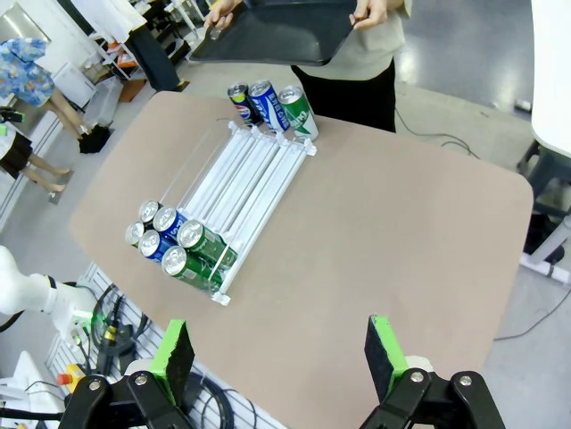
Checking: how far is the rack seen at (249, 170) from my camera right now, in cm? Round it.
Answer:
73
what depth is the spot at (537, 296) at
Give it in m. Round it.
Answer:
1.11
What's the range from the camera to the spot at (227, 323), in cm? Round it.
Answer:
60
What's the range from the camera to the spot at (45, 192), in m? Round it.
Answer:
2.94
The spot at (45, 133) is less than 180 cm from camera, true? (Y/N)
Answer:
N
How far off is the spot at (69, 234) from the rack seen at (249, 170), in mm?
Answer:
2487
